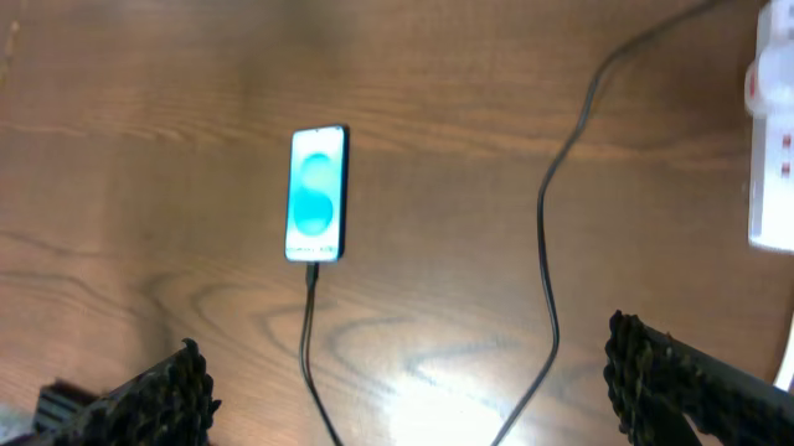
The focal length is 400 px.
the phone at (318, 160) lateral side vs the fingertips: left
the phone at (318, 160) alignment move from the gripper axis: left: 0.092 metres, down: 0.061 metres
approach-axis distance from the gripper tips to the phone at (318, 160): 0.392 metres
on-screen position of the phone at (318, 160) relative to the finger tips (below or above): above
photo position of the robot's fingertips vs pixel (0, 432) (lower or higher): higher
